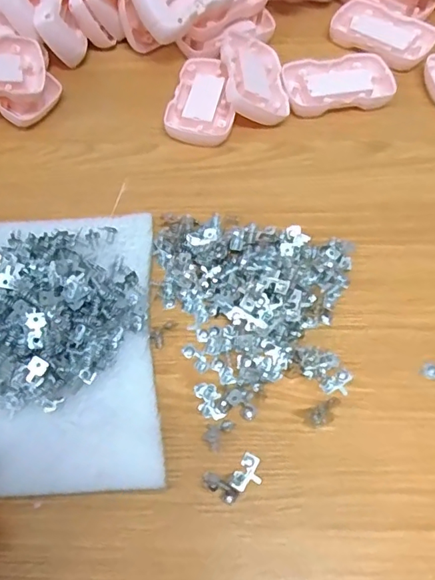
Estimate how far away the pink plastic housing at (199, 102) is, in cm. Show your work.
Opposite edges: (200, 58), (200, 146)
Physical size ≈ 7.5 cm
Size in pixels = 146 - 58 = 88 px
Focal length ≈ 510 px
Distance from the camera = focal length · physical size / size in pixels = 510 · 7.5 / 88 = 43.5 cm
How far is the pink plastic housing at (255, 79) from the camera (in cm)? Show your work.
Opposite edges: (243, 33), (262, 125)
Physical size ≈ 7.9 cm
Size in pixels = √((262 - 243)² + (125 - 33)²) = 94 px
Distance from the camera = focal length · physical size / size in pixels = 510 · 7.9 / 94 = 42.9 cm
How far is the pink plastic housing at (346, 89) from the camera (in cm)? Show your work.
Opposite edges: (285, 91), (394, 76)
Physical size ≈ 9.3 cm
Size in pixels = √((394 - 285)² + (91 - 76)²) = 110 px
Distance from the camera = focal length · physical size / size in pixels = 510 · 9.3 / 110 = 43.1 cm
